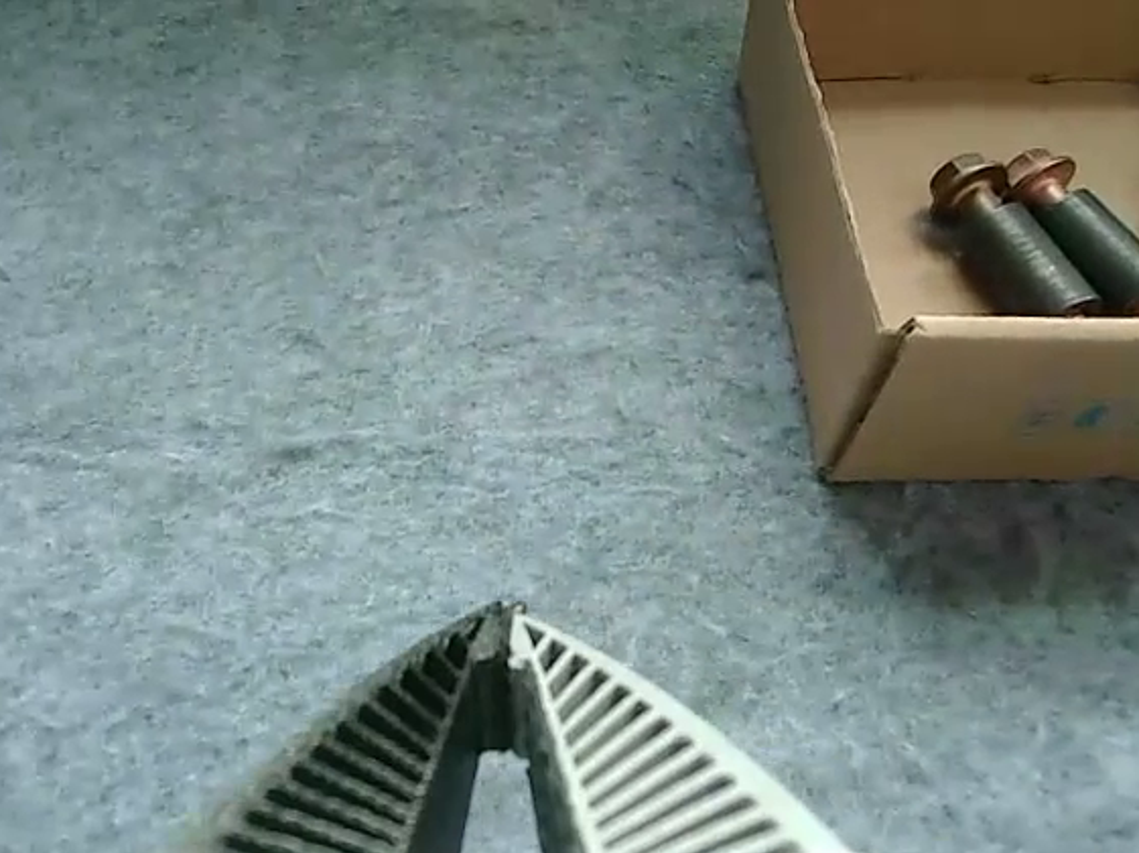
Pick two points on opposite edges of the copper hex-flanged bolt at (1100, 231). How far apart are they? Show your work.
Real span ~ 1.5 cm
Edge pixels: (1071, 258), (1116, 217)
Apparent span = sqrt((1116 - 1071)**2 + (258 - 217)**2) = 61 px
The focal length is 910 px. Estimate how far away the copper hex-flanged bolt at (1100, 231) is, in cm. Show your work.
Depth = focal length * real span / apparent span = 910 * 1.5 / 61 = 22.4 cm
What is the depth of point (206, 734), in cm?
17.8
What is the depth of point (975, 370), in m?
0.17
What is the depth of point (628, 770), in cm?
9.7
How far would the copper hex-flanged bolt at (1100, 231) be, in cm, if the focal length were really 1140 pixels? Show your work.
Depth = focal length * real span / apparent span = 1140 * 1.5 / 61 = 28.0 cm
